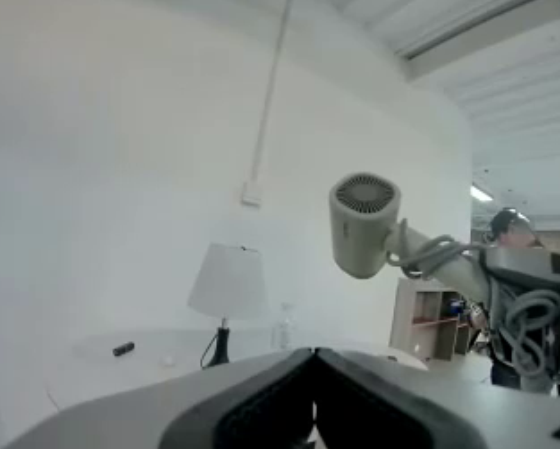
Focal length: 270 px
- Report the point-to-point distance between the dryer near (362, 226) and point (201, 79). [centimeters]
- 116.2 centimetres.
- Need depth of the dryer near (362, 226) from the camera. [centimeters]
- 24.2 centimetres.
- depth from camera for point (428, 188)
[centimeters]
- 175.9 centimetres.
